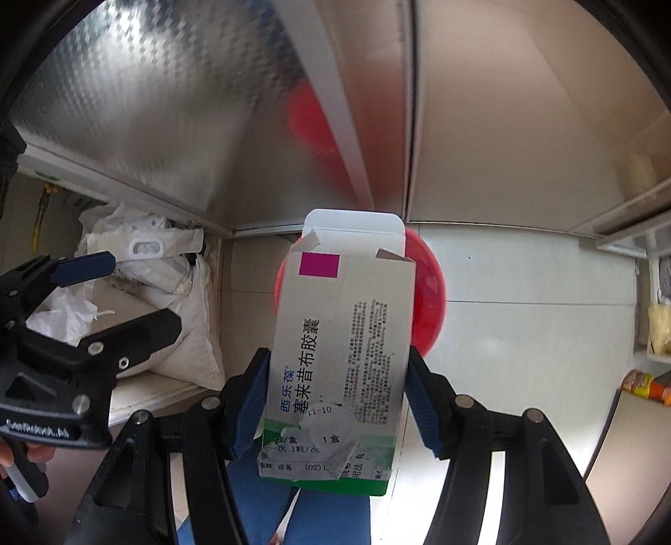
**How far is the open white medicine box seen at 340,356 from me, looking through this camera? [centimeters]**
I'd estimate 9.8 centimetres.

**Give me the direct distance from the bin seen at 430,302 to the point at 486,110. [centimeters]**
I'd say 23.0 centimetres.

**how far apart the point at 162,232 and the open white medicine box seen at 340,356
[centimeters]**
Estimated: 44.6 centimetres.

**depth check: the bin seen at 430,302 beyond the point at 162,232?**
No

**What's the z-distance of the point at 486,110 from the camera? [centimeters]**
Around 14.2 centimetres.

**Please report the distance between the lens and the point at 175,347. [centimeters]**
Around 44.0 centimetres.

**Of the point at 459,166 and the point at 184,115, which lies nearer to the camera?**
The point at 184,115, by the look of it.

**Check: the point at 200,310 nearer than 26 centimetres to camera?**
No

